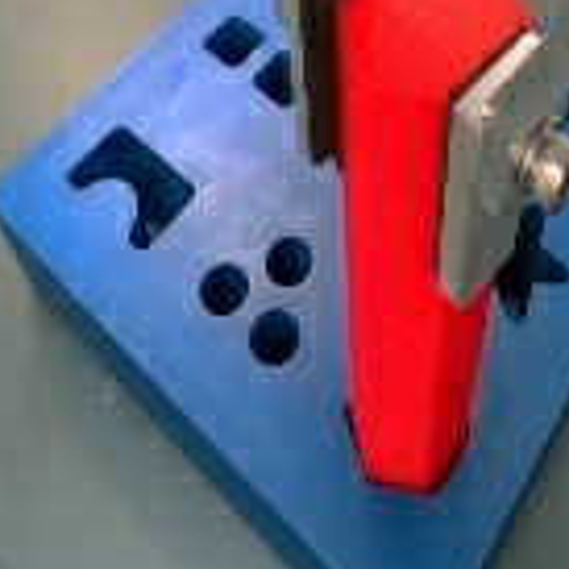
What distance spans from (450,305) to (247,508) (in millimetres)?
123

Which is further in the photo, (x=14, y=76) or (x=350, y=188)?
(x=14, y=76)

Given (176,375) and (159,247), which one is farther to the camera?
(159,247)

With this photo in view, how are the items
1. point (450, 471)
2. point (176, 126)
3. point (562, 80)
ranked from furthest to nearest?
1. point (176, 126)
2. point (450, 471)
3. point (562, 80)

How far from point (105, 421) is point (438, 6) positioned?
0.215 m

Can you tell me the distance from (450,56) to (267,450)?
13.4 centimetres

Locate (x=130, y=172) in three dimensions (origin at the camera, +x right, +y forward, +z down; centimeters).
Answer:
(-6.9, 31.0, -3.8)

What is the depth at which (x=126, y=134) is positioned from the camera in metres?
0.299

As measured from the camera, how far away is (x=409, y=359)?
164mm

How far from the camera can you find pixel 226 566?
25.7 cm

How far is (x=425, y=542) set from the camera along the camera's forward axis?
0.662ft

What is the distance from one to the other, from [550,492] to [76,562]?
0.629 ft

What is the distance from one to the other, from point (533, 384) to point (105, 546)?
0.173 meters

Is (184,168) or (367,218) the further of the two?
(184,168)

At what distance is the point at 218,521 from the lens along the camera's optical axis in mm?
265

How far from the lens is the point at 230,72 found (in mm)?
307

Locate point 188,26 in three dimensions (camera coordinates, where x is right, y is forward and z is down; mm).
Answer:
(-45, 324, -93)

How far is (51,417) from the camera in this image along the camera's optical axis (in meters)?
0.295

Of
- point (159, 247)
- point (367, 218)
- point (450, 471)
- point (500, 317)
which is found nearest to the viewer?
point (367, 218)

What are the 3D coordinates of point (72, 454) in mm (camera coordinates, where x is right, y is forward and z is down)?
(-89, 286, 54)

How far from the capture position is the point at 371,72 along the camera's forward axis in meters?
0.118

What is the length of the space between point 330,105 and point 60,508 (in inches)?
7.67

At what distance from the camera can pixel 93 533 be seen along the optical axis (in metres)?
0.269
